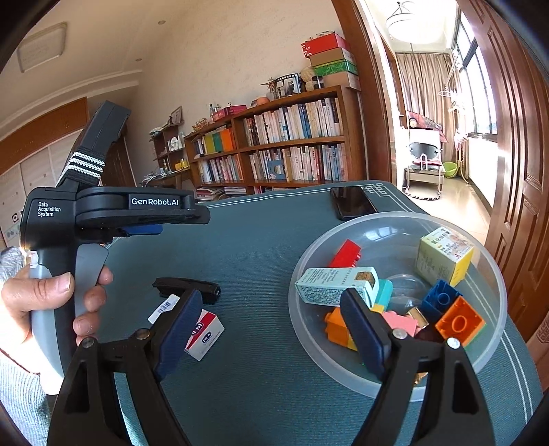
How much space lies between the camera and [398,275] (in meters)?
0.193

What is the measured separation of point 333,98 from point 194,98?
1.601m

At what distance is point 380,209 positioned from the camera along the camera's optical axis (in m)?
0.366

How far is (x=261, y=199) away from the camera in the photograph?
20.71 inches

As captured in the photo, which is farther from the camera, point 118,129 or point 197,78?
point 197,78

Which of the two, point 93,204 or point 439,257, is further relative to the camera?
point 439,257

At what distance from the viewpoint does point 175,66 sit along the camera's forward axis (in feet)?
5.763

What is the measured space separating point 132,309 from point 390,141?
131.6 centimetres

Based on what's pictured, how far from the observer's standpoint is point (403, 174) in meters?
2.581

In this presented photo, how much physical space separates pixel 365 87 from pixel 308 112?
367mm

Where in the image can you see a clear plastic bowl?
(480, 364)

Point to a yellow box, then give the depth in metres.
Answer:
(444, 256), 0.143 metres

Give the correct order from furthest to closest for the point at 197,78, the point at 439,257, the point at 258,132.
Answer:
the point at 197,78, the point at 258,132, the point at 439,257

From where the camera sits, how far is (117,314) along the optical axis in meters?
0.232

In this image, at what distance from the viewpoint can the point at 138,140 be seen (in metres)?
3.336

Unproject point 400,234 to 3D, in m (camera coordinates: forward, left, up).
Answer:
(0.234, -0.167, 0.000)

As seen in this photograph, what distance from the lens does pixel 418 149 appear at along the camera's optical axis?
6.864 ft

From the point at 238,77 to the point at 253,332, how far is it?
1.792m

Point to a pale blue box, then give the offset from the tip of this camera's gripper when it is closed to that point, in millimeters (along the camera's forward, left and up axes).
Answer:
[334, 285], offset (21, -47, -2)

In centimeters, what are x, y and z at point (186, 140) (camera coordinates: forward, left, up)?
(183.8, 83.2, 94.2)
